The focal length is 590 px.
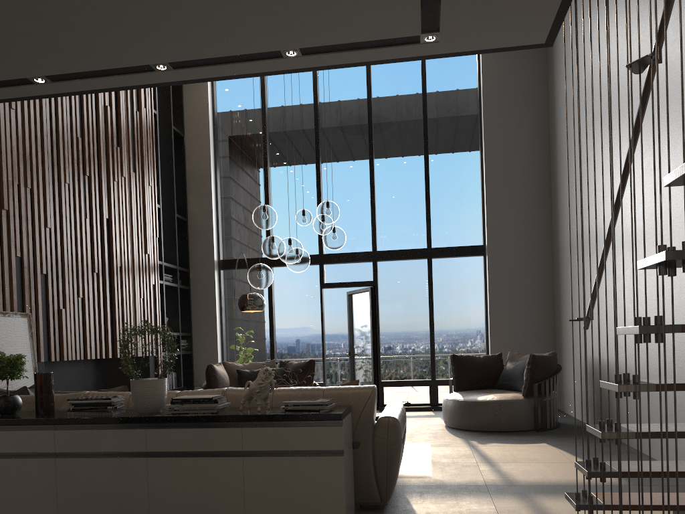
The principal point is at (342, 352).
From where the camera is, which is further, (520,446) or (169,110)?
(169,110)

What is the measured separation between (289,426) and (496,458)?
266 cm

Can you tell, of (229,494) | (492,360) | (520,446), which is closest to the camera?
(229,494)

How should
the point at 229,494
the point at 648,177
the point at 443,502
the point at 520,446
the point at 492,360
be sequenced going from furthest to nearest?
1. the point at 492,360
2. the point at 520,446
3. the point at 648,177
4. the point at 443,502
5. the point at 229,494

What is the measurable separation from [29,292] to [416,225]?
576 centimetres

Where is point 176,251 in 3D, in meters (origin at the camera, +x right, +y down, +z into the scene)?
(-2.55, -1.54, 9.00)

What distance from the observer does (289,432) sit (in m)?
3.26

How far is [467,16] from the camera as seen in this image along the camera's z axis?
112 inches

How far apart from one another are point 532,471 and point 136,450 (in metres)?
3.05

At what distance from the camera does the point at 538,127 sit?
28.5 ft

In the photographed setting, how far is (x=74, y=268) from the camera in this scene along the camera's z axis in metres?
6.08

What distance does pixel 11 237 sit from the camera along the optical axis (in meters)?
5.15

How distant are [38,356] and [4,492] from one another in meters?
2.29

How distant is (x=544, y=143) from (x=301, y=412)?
714cm

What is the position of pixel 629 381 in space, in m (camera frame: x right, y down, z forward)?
(1.17, 0.12, 2.40)

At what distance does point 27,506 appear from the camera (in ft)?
11.5

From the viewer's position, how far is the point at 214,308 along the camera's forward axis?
9445 mm

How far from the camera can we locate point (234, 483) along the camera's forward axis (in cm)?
331

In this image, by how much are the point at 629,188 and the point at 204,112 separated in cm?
671

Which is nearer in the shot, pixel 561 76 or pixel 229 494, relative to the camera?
pixel 229 494

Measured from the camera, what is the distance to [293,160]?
9483 mm

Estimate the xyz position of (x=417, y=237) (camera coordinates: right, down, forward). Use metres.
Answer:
(1.18, -1.80, 9.23)

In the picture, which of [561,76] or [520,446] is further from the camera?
[561,76]
